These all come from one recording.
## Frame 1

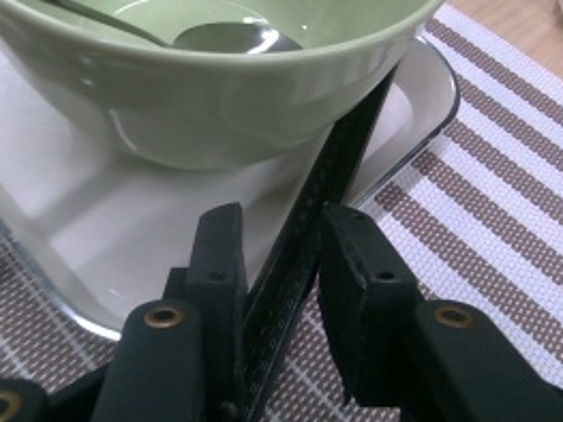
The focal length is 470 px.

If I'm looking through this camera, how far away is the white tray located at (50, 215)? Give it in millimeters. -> It's about 128 mm away.
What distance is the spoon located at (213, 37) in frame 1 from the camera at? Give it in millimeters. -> About 145 mm.
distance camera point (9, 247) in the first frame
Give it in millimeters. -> It's 122 mm away.
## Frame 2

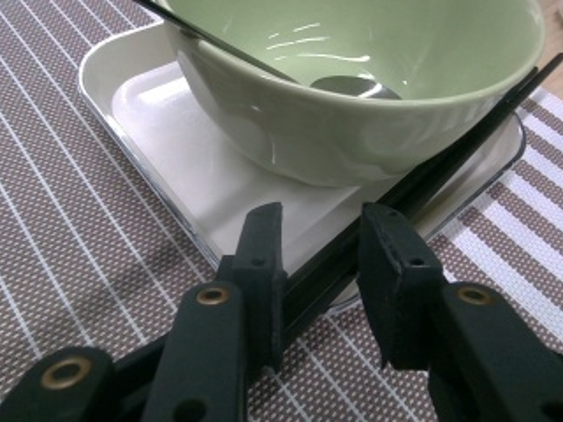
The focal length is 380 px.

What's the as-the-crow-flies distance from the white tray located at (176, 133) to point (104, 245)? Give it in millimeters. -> Estimated: 58 mm.
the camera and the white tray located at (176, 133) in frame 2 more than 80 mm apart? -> Yes.
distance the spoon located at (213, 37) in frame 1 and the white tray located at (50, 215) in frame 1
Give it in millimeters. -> About 73 mm, straight-line.
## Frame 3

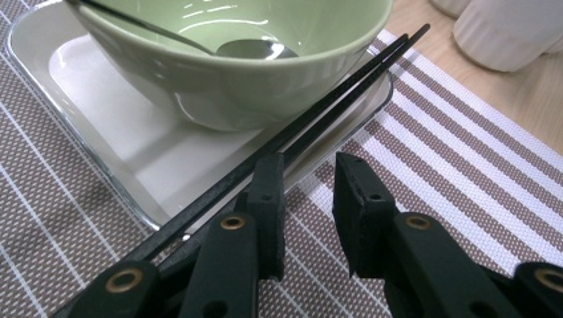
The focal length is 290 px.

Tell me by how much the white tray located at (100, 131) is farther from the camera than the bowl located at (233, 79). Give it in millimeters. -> That's about 50 mm.
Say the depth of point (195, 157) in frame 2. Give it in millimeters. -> I'd estimate 159 mm.
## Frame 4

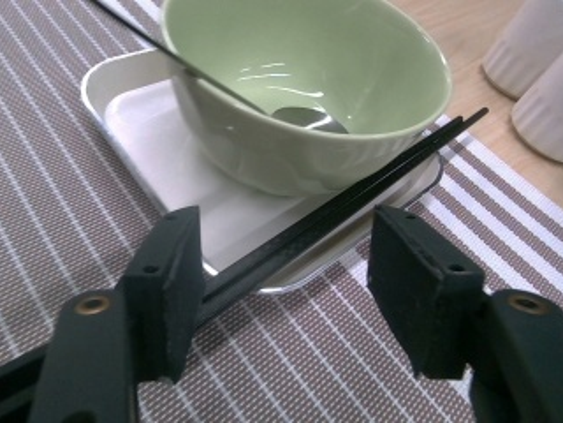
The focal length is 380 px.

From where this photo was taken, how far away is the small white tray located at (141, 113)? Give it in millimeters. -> 199 mm, roughly.
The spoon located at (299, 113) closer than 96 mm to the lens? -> No.
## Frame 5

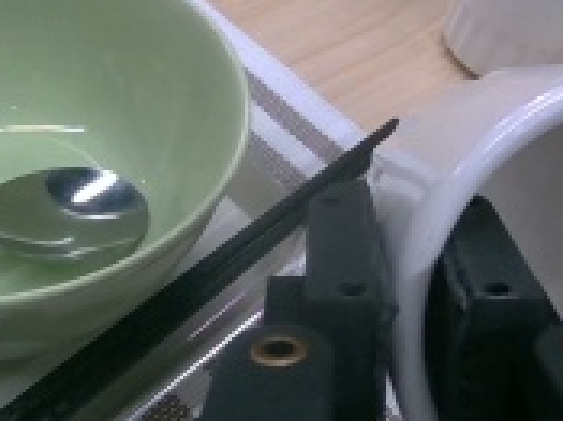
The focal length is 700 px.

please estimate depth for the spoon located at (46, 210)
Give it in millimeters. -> About 199 mm from the camera.
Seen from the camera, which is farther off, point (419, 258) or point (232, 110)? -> Point (232, 110) is deeper.
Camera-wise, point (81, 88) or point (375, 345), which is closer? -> I'd say point (375, 345).
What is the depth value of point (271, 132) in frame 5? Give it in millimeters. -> 272 mm or so.
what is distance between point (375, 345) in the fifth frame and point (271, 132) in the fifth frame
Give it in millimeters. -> About 200 mm apart.
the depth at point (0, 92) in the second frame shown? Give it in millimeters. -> The depth is 168 mm.
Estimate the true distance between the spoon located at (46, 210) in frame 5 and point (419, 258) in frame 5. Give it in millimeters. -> Roughly 139 mm in a straight line.
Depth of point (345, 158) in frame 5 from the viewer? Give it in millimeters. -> Somewhere near 240 mm.
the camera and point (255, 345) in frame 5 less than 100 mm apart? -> Yes.
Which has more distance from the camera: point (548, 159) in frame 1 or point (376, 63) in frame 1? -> My answer is point (548, 159) in frame 1.
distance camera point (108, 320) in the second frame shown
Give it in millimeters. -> About 120 mm from the camera.
